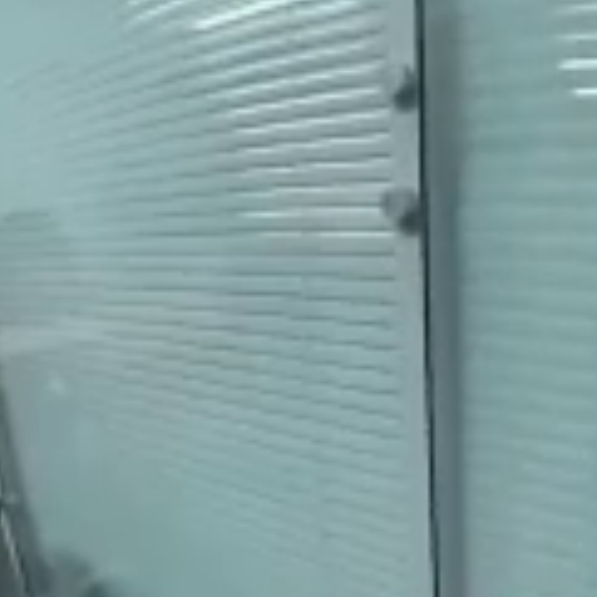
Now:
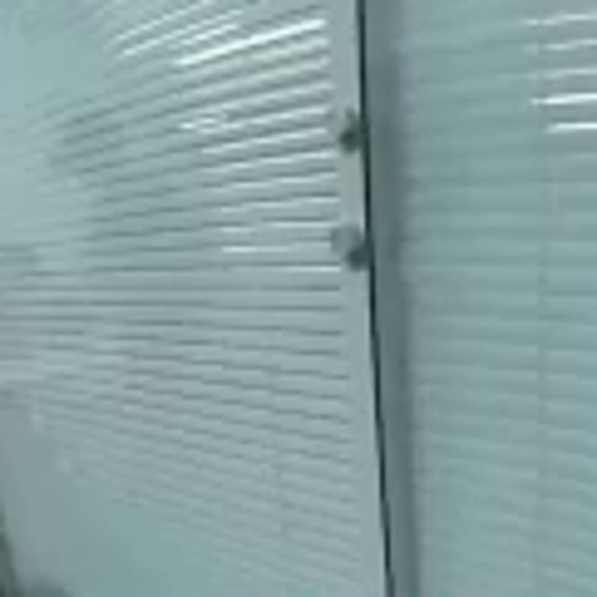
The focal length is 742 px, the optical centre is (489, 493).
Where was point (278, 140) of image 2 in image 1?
[308, 102]
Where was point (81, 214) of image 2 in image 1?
[106, 180]
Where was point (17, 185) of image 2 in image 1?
[39, 151]
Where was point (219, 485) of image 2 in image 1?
[249, 460]
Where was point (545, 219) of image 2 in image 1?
out of view
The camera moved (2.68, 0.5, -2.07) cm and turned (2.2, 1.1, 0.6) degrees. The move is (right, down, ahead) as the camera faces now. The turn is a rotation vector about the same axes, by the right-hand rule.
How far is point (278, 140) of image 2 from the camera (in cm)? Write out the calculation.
Same point in image 1: (308, 102)
Lens distortion: too large to triangulate
Depth ≈ 67.5 cm
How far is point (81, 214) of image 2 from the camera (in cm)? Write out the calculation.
Same point in image 1: (106, 180)
Lens distortion: too large to triangulate
Depth ≈ 86.8 cm
